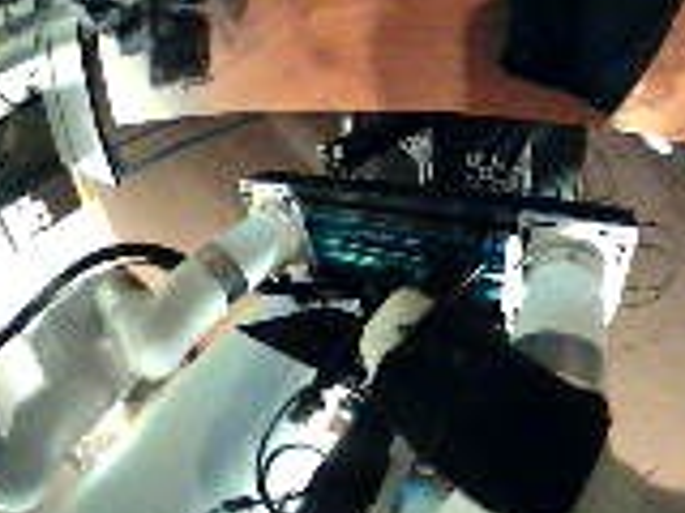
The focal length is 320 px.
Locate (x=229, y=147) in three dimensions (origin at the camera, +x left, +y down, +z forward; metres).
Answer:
(0.664, -0.591, 1.794)

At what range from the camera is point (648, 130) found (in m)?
0.15

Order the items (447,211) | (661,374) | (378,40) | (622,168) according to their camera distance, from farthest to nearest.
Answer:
(661,374), (622,168), (447,211), (378,40)

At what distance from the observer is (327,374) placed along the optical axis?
377 millimetres

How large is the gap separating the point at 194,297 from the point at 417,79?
38.3cm

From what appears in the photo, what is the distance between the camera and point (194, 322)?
17.10 inches

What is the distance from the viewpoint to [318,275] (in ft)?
1.98

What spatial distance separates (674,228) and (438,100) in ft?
3.48

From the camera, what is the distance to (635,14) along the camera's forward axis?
0.367 feet

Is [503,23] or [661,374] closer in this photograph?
[503,23]

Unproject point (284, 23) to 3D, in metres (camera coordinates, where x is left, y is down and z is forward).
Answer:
(0.076, -0.239, 0.297)

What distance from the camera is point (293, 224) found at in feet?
1.78

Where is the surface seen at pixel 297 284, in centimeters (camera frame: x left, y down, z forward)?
(8.4, 5.1, 61.3)

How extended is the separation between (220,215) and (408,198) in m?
2.12

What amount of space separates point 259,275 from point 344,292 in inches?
5.98

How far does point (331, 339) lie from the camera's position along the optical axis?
51.8 centimetres

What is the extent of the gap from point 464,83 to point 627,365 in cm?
155.2

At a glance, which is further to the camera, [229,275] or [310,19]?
[229,275]

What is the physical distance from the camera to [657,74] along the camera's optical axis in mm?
129

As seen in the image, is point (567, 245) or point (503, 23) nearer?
point (503, 23)

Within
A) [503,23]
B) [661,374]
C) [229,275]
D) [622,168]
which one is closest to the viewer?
[503,23]

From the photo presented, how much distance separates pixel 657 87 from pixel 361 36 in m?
0.25

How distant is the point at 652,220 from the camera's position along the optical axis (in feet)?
2.35
